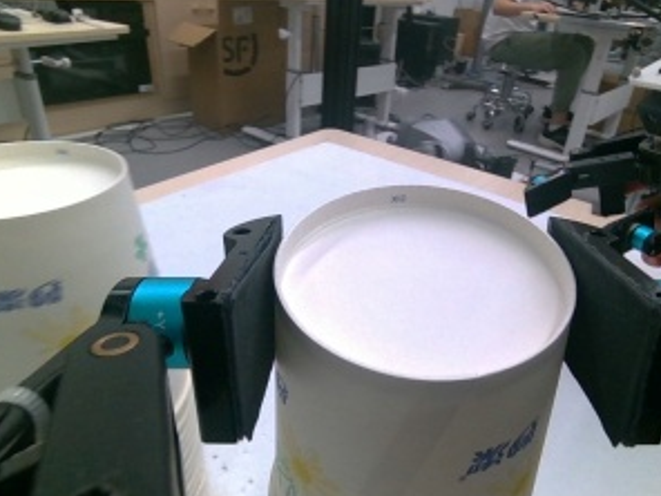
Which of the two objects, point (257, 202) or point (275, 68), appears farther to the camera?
point (275, 68)

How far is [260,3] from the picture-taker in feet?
7.955

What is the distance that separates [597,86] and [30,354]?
286.8cm

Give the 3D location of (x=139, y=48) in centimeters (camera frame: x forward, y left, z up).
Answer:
(256.2, 97.8, 103.2)

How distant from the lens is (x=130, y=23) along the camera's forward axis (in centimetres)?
246.8

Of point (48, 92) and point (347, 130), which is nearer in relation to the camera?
point (347, 130)

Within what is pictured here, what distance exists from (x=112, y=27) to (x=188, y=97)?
1384 millimetres

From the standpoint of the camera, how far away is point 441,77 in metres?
4.372

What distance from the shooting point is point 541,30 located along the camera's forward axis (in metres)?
2.722

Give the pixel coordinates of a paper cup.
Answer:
(423, 349)

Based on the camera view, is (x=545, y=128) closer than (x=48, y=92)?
No

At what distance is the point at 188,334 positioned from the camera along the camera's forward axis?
0.078 metres

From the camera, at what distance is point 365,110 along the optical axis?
3003 millimetres

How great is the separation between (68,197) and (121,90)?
9.135ft

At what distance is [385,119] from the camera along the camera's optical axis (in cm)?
289.8

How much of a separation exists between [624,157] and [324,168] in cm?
37.5

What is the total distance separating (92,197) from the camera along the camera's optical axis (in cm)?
12.3

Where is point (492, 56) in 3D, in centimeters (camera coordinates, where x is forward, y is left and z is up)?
(283.2, -97.8, 115.2)
